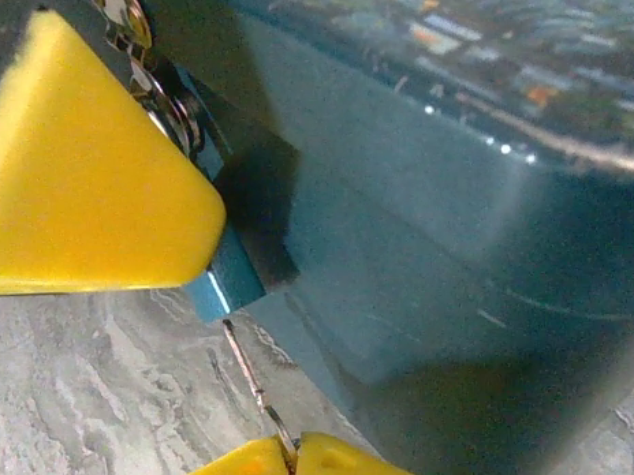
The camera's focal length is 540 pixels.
- Report the point-to-point distance between the silvery hasp @ (126, 12) and the spot at pixel (525, 93). (Unit: mm) Return JSON.
- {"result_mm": 69}
- Report the point-to-point distance between the tiny blue padlock @ (217, 296) and the spot at pixel (392, 266). (Unit: mm) Return JSON.
- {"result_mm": 34}
- Report the point-to-point distance between the spot at pixel (470, 440) and the box @ (488, 183). (Unit: mm) Return JSON.
- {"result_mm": 51}
- Report the point-to-point distance between the spot at pixel (172, 457) and the spot at pixel (51, 62). (Unit: mm) Return JSON.
- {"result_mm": 119}
- Report the point-to-point distance between the spot at pixel (111, 384) and the spot at pixel (254, 21). (Unit: mm) Return JSON.
- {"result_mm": 138}
- How far away from the viewer does the spot at pixel (525, 93) sit? (Unit: mm) Return JSON.
- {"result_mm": 48}
- What depth does the camera see the tiny blue padlock @ (217, 296) at? (Unit: mm) Return JSON.
- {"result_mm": 91}
